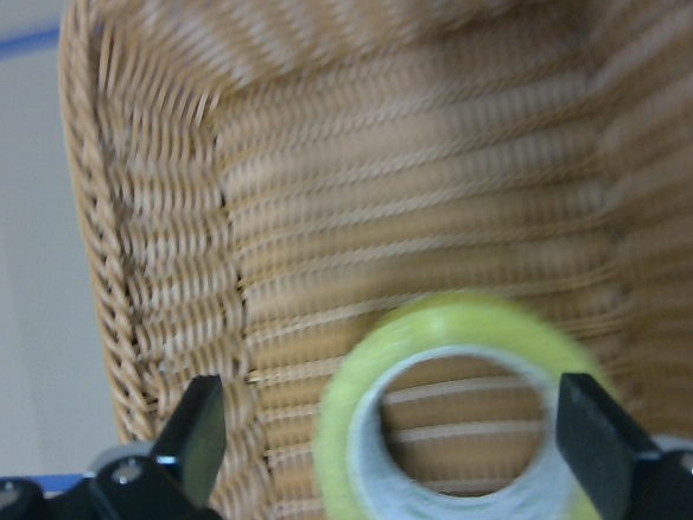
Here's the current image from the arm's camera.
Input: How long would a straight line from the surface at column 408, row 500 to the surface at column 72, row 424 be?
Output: 20.4 centimeters.
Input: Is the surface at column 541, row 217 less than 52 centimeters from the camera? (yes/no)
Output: Yes.
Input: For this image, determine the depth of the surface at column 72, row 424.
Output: 32.4 centimeters.
